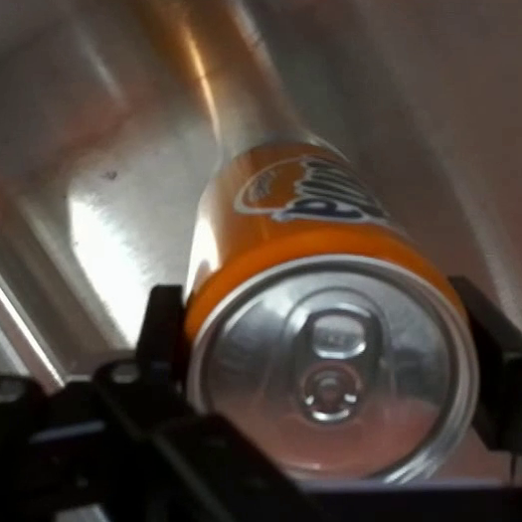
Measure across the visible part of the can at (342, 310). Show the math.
True span ≈ 5.1 cm
Endpoints: (186, 305), (464, 315)
Span in pixels = √((464 - 186)² + (315 - 305)²) = 278 px
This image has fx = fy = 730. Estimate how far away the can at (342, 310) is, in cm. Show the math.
Depth = focal length · true span / span in pixels = 730 · 5.1 / 278 = 13.4 cm
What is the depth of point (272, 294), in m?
0.135
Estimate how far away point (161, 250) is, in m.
0.238
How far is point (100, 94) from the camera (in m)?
0.223
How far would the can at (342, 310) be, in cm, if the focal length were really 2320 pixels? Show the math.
Depth = focal length · true span / span in pixels = 2320 · 5.1 / 278 = 42.6 cm
